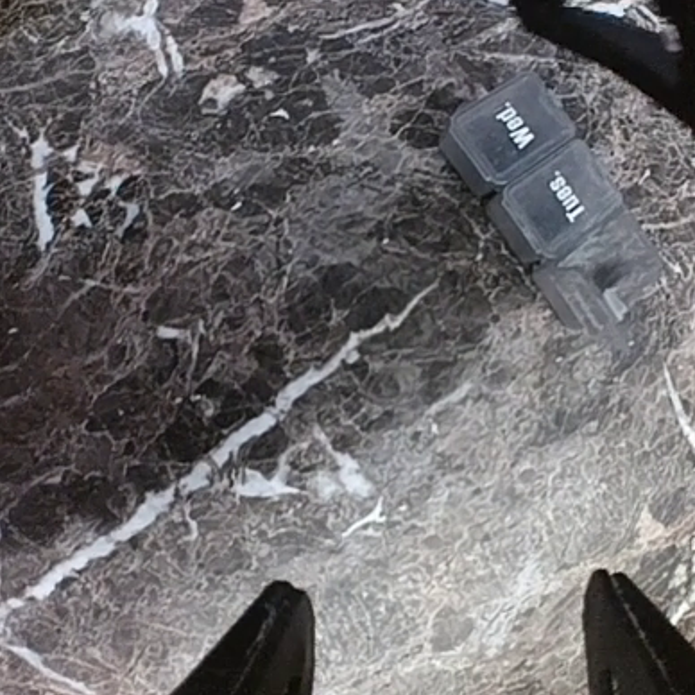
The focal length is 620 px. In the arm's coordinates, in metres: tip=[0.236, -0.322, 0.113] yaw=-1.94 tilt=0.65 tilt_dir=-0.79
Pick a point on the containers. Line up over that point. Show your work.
Containers: at (550, 199)
Going straight down, the gripper lands at: (355, 501)
Gap right in the image ≈ 0.060 m
Gap up in the image ≈ 0.096 m
Image right, in the arm's axes = (cos(yaw), sin(yaw)) = (cos(-1.94), sin(-1.94)) = (-0.361, -0.933)
Image up, in the arm's axes = (-sin(yaw), cos(yaw)) = (0.933, -0.361)
Move = gap right × image right + gap up × image up = 0.060 × (-0.361, -0.933) + 0.096 × (0.933, -0.361) = (0.068, -0.091) m
New position = tip + move = (0.236, -0.322) + (0.068, -0.091) = (0.304, -0.413) m
Length of the move = √(0.068² + (-0.091)²) = 0.114 m
Lined up to begin with (within 0.02 m)? 0.114 ≥ 0.02, so no
